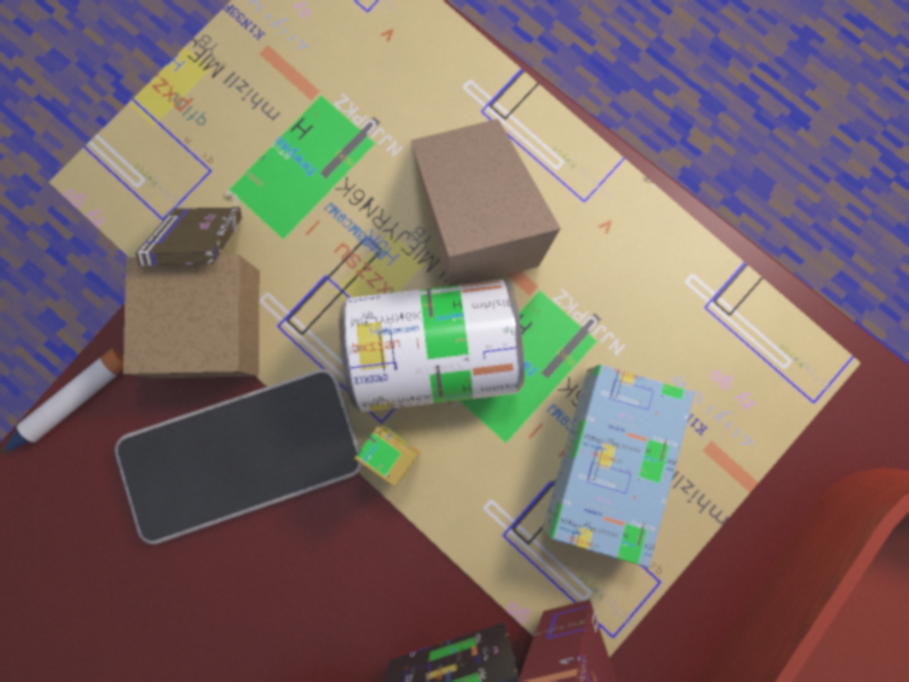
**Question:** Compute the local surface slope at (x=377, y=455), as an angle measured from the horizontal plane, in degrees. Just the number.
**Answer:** 0

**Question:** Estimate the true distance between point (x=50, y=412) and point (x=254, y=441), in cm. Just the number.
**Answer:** 13.8

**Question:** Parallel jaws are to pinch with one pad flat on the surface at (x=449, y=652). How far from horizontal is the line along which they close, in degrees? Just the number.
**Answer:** 0

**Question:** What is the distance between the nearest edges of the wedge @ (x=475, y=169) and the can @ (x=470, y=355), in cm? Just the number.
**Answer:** 0.5

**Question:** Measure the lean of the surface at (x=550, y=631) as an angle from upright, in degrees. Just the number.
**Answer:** 0

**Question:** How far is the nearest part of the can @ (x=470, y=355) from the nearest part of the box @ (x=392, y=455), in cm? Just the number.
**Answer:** 1.1

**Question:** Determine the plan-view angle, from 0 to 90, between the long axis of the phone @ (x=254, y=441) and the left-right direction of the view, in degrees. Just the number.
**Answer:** 19

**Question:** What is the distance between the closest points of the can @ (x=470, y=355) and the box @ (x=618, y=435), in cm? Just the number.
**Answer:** 4.2

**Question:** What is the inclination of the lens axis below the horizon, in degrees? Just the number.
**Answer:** 84

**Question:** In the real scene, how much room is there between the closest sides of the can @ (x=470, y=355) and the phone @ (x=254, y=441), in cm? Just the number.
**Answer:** 1.2

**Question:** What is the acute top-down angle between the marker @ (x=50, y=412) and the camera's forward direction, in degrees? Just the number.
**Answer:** 47

